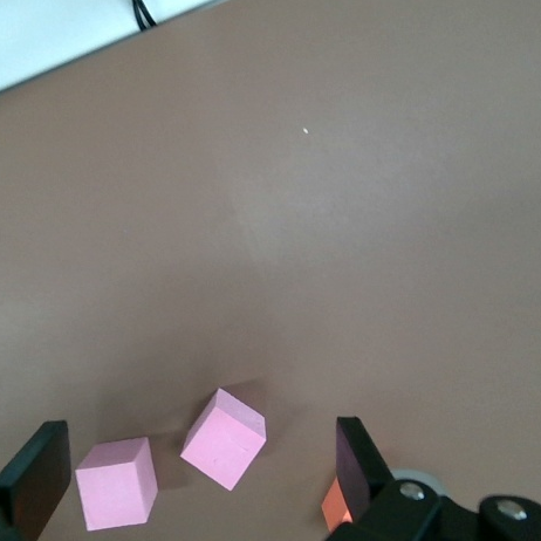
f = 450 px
**Would you say the orange block at (333, 506) is left or right of the gripper?**
right

**In the approach direction, what's the distance between the fingertips and the orange block at (333, 506) (millimeters)?**
277 mm

**Give the end-effector-frame move to the small pink block at (226, 436), all three parts. Use millimeters.**
7 mm right, 139 mm down and 258 mm forward

